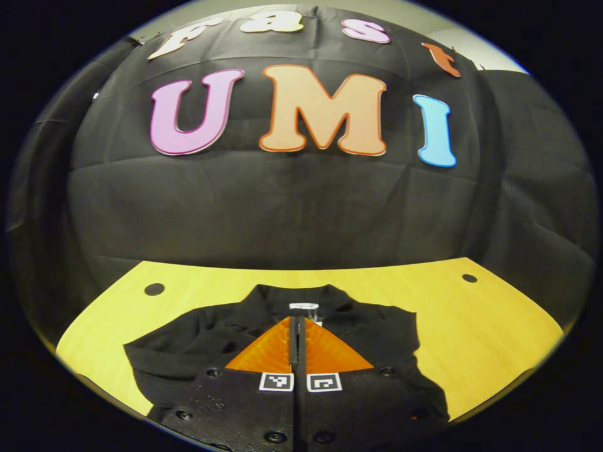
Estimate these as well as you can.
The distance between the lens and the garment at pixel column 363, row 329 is 0.26 metres.
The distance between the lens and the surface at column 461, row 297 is 0.34 metres.
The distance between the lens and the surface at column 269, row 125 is 0.42 metres.
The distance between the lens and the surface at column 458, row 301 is 0.32 metres.
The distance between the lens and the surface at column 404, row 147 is 0.47 metres.
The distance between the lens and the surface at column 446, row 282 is 0.41 metres.
